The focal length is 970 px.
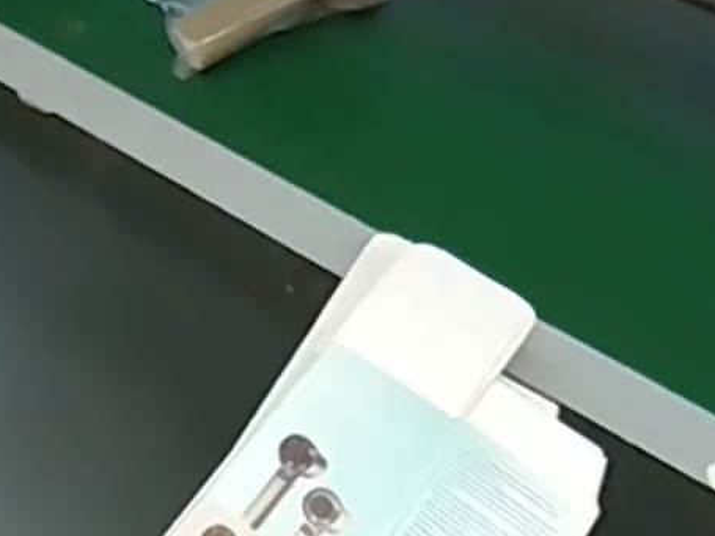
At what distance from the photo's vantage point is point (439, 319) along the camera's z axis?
1.490 feet

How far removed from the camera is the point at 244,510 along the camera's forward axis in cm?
38.7

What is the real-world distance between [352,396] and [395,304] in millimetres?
51

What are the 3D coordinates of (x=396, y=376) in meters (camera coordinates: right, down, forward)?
(0.013, 0.045, 0.436)

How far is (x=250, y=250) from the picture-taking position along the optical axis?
19.64 inches

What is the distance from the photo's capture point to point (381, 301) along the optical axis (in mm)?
455

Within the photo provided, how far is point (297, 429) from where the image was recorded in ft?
1.346

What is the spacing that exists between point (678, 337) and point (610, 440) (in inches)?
12.77

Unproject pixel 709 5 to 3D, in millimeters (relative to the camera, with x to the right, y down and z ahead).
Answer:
(234, -187, 767)

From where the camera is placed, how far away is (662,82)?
0.778 meters

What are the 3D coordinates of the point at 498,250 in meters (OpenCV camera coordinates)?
(0.097, -0.015, 0.789)

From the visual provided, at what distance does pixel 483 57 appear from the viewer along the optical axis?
74.2 centimetres

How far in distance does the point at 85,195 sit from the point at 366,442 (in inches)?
7.79

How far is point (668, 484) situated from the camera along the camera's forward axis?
0.486 meters

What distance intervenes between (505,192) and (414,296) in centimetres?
33.7

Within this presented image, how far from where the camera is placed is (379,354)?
0.439 m
